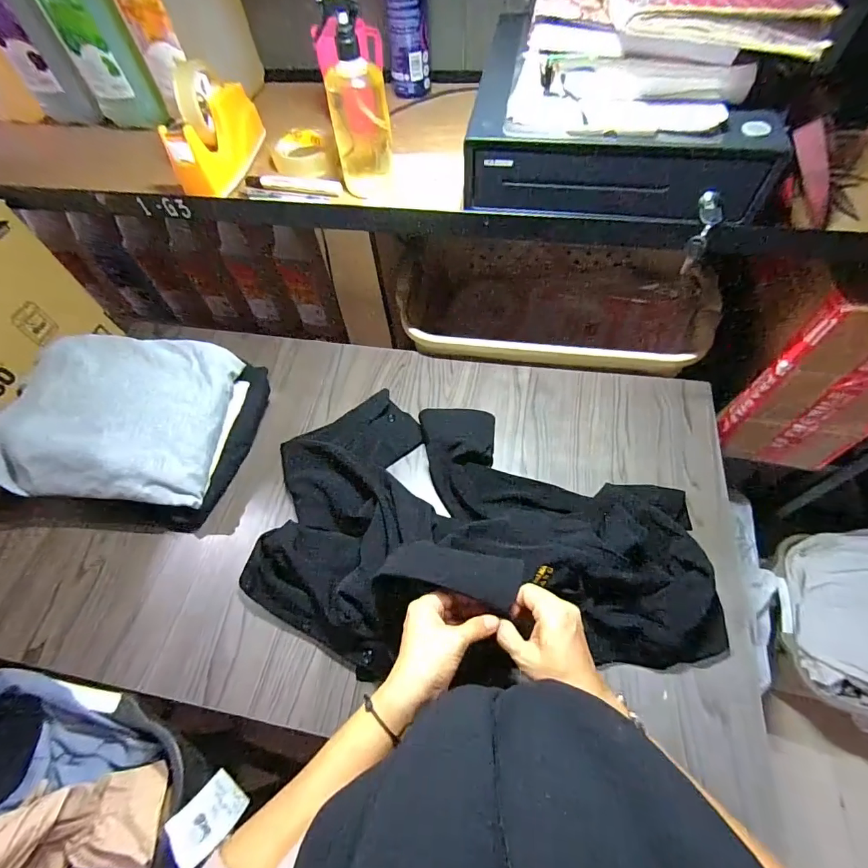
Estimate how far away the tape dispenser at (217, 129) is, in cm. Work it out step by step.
Edge pixels: (199, 61), (199, 196)
Actual span: about 18.9 cm
Span in pixels = 196 - 61 = 135 px
Focal length: about 440 px
Depth = focal length * actual span / span in pixels = 440 * 18.9 / 135 = 61.6 cm
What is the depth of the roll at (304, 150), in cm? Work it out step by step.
Edge pixels: (271, 157), (331, 157)
Actual span: about 9.2 cm
Span in pixels = 331 - 271 = 60 px
Depth = focal length * actual span / span in pixels = 440 * 9.2 / 60 = 67.5 cm
